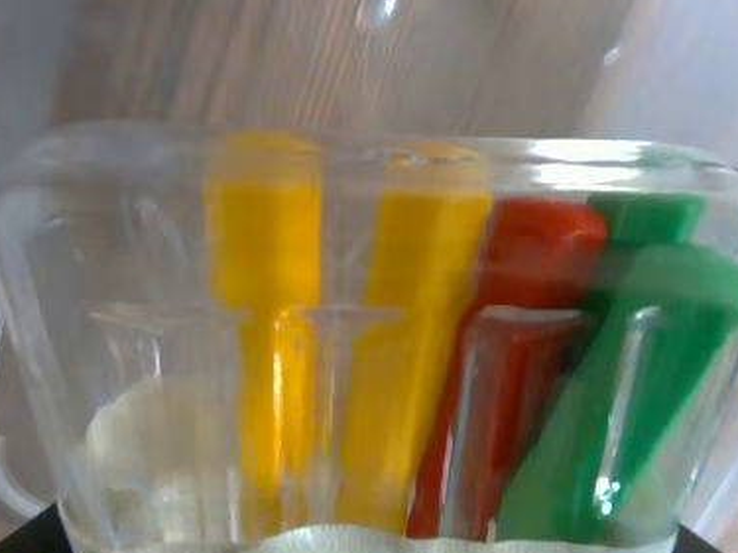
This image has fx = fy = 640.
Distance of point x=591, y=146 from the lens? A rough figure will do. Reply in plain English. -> Around 22 centimeters.
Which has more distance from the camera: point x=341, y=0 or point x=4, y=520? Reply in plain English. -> Point x=4, y=520 is further.
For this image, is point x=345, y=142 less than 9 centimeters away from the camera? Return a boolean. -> False
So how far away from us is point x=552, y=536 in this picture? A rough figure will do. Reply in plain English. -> The depth is 6 centimeters.
